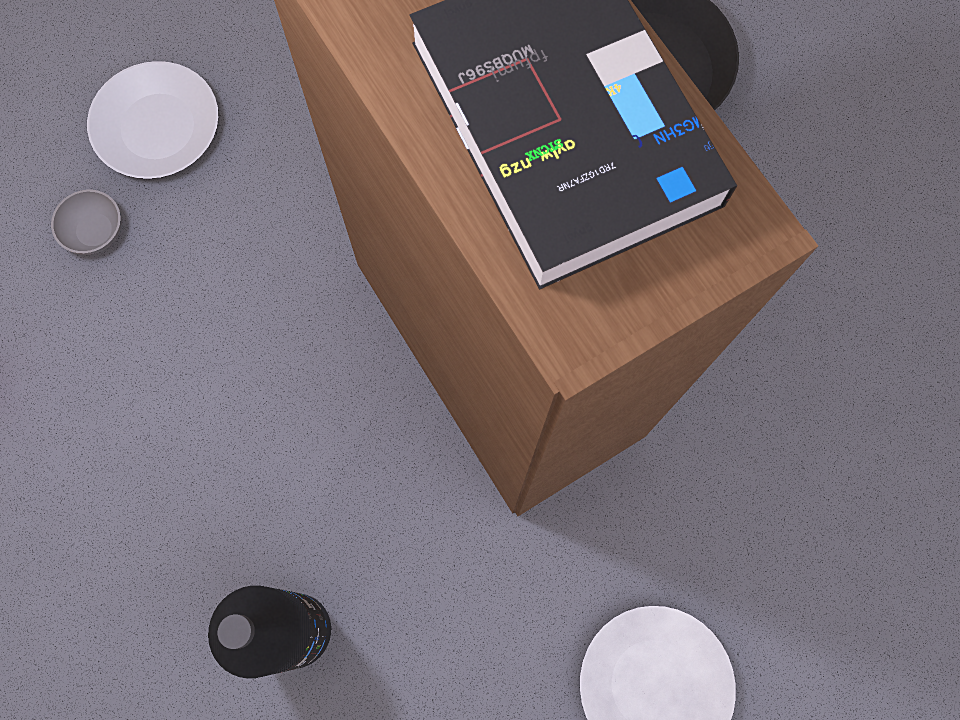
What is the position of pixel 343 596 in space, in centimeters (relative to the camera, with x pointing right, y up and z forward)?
(-16.7, -28.9, 118.7)

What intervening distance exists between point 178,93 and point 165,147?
0.083m

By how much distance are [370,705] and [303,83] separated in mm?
720

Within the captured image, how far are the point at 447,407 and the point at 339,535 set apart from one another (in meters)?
0.208

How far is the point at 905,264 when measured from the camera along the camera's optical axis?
1.308 m

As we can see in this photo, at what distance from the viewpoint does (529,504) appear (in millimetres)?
1147

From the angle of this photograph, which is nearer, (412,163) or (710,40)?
(412,163)

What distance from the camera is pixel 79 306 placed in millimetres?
1283

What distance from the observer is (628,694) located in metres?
1.156

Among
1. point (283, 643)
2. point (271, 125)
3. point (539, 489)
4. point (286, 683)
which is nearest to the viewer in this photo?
point (283, 643)

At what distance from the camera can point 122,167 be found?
1315mm

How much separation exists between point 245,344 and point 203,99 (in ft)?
1.173

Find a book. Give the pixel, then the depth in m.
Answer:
(571, 125), 0.607 m

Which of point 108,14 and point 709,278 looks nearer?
point 709,278

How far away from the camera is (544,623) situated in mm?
1181

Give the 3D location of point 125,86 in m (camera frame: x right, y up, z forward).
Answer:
(-0.493, 0.381, 1.353)

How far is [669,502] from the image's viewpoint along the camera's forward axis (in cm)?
122.1

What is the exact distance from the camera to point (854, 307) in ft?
4.236

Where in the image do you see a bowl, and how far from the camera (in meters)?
[86,222], 1.311 meters
